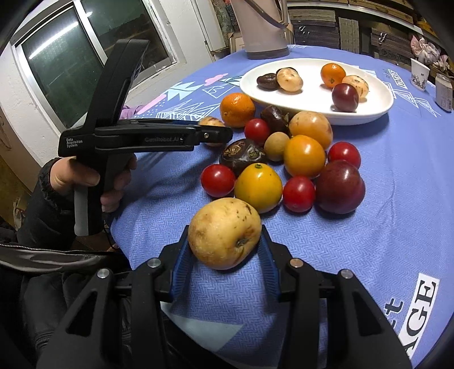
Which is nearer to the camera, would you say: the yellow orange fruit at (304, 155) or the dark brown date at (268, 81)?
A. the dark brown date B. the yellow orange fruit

B.

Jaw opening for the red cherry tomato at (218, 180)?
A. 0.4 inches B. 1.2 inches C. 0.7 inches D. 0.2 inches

B.

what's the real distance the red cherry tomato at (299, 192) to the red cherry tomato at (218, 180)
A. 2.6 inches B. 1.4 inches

A.

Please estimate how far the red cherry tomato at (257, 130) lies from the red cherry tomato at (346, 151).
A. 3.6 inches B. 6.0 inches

A.

